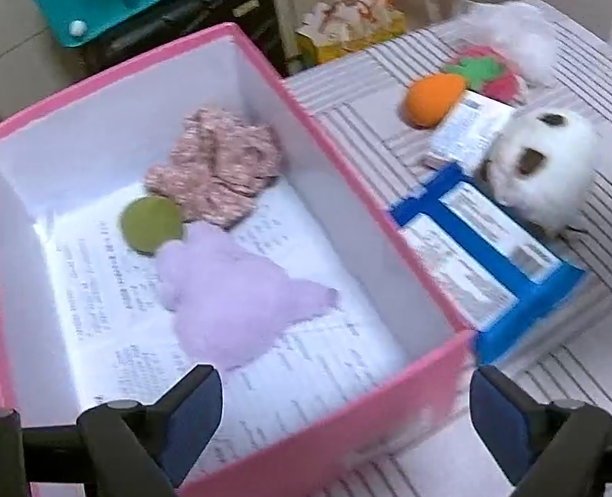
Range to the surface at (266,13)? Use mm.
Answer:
The surface at (266,13) is at a depth of 994 millimetres.
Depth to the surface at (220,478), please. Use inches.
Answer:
The distance between the lens and the surface at (220,478) is 8.2 inches.
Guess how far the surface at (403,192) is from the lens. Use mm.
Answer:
The camera is separated from the surface at (403,192) by 414 millimetres.
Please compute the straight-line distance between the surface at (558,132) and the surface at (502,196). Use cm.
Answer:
The segment joining the surface at (558,132) and the surface at (502,196) has a length of 5.6 centimetres.
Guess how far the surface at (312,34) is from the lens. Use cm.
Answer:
Looking through the camera, the surface at (312,34) is about 132.4 centimetres away.
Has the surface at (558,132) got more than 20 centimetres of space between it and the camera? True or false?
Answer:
true
